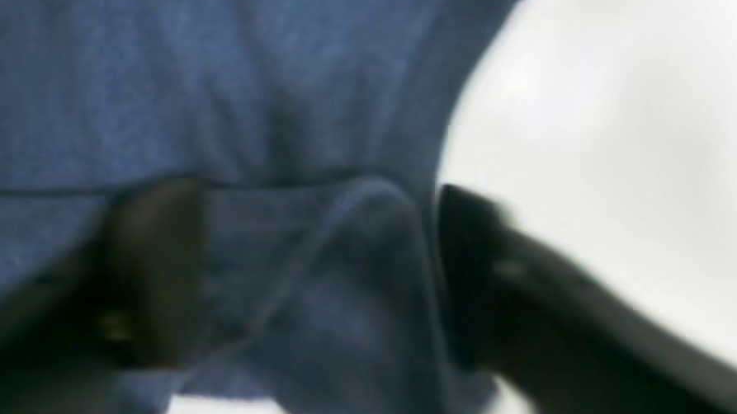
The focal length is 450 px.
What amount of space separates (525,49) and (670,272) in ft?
0.296

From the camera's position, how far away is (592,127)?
0.545 feet

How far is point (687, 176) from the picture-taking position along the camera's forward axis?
0.160 meters

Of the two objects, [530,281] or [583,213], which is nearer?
[530,281]

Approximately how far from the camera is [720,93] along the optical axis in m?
0.160

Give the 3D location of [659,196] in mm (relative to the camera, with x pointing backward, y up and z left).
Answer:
(-161, 3, -95)

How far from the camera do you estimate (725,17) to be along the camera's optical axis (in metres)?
0.162

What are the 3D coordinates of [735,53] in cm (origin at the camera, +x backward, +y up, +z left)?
(-16.0, 4.8, -11.6)

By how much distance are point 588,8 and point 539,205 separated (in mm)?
70

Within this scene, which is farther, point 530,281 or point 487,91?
point 487,91

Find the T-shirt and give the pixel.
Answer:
[118, 64]

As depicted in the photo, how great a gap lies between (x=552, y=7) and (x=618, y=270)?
0.095 m

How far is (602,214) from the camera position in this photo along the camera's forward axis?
16.4 centimetres

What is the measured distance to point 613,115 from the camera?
165mm

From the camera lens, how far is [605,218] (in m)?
0.164

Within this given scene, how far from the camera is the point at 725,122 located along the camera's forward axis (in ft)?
0.521
